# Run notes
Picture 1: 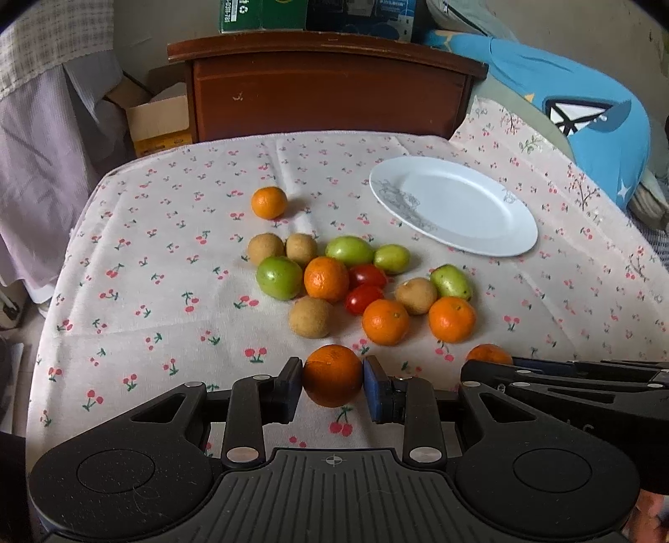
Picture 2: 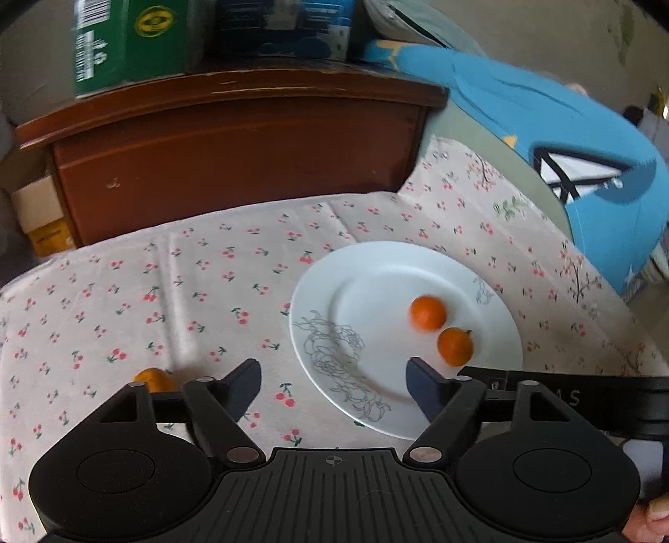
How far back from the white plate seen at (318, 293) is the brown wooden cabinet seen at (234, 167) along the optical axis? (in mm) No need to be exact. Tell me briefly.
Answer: About 44 millimetres.
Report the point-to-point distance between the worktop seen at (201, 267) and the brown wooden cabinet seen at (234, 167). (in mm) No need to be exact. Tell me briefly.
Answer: Approximately 116 millimetres.
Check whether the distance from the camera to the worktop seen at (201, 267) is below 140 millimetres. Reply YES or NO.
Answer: NO
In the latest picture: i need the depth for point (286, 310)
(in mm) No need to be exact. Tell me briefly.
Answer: It's about 259 millimetres away.
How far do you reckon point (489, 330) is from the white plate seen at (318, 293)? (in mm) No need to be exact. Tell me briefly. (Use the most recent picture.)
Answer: About 159 millimetres, straight-line.
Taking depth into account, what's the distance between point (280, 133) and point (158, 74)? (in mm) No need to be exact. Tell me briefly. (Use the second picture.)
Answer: Around 147 millimetres.
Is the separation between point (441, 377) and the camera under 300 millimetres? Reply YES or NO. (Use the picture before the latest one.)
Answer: YES
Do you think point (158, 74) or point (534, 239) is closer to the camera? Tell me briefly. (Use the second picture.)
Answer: Pretty sure it's point (158, 74).
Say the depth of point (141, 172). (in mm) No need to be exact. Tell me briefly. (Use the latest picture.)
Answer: It's 258 millimetres away.
